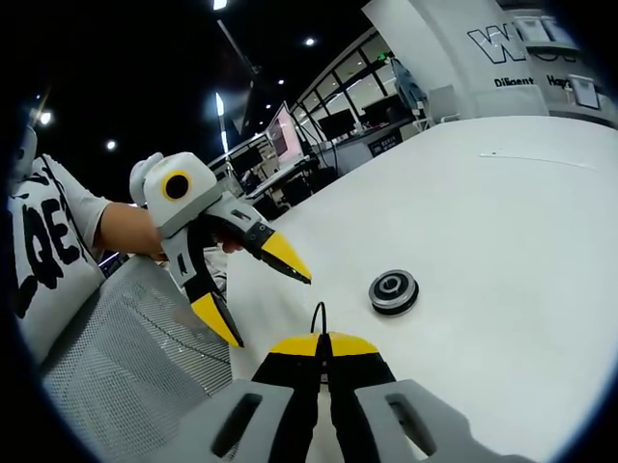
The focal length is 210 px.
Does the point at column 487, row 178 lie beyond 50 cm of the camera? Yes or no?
no
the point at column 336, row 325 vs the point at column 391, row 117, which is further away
the point at column 391, row 117
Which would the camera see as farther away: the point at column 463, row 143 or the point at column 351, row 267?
the point at column 463, row 143
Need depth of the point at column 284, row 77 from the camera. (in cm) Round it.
327 cm
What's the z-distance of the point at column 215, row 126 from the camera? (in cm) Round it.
350 cm
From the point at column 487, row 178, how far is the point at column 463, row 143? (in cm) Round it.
28 cm
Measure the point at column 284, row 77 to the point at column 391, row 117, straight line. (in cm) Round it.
271 cm
